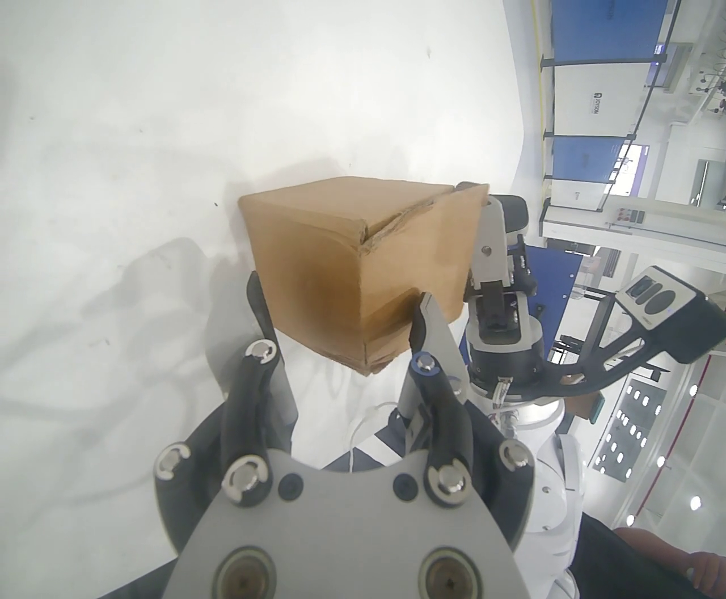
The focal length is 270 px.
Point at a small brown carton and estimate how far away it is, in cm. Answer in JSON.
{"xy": [316, 244], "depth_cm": 10.7}
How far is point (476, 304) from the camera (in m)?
0.184
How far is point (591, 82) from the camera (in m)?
2.806
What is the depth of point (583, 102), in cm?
313.4
